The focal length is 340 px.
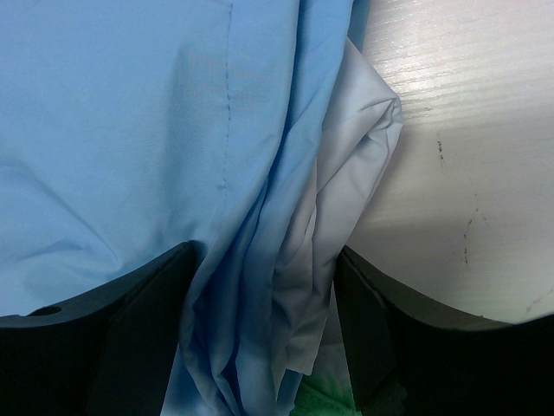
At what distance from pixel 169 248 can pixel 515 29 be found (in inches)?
6.09

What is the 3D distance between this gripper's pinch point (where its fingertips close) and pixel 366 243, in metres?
0.047

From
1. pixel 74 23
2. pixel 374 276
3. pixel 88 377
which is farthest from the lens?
pixel 74 23

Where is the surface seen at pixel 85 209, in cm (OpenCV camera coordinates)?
(-8.1, -0.2, 14.3)

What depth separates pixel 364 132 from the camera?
0.115 m

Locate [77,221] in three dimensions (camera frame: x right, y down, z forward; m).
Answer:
(-0.088, 0.004, 0.148)

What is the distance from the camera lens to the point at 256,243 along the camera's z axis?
114 mm

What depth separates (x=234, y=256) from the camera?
0.116 meters

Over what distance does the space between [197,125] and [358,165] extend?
0.200ft

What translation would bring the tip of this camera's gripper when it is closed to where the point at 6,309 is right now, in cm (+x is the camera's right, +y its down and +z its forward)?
(-11.6, 2.7, 0.3)

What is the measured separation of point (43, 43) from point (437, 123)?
165 mm

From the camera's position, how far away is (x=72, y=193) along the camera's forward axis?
14.3 cm

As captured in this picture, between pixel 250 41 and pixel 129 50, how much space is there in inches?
2.13

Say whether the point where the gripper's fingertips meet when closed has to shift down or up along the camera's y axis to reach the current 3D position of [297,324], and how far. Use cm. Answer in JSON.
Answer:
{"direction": "down", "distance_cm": 2.5}

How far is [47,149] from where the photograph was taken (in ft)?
0.471

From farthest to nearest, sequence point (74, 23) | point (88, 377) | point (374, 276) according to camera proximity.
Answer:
point (74, 23), point (374, 276), point (88, 377)

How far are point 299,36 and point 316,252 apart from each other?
0.073 meters

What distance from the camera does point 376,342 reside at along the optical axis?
8.7cm

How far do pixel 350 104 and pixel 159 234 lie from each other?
0.088 m

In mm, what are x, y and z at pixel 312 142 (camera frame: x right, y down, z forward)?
(11, -22, 107)

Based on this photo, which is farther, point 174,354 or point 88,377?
point 174,354

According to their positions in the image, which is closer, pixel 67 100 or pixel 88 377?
pixel 88 377

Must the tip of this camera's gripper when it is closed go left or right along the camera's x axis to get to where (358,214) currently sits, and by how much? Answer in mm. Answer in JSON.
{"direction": "right", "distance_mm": 36}

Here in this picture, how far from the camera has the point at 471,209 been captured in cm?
13.8

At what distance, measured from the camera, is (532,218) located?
13.1 cm

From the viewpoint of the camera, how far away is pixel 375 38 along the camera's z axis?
0.138 metres

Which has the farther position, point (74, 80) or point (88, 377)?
point (74, 80)
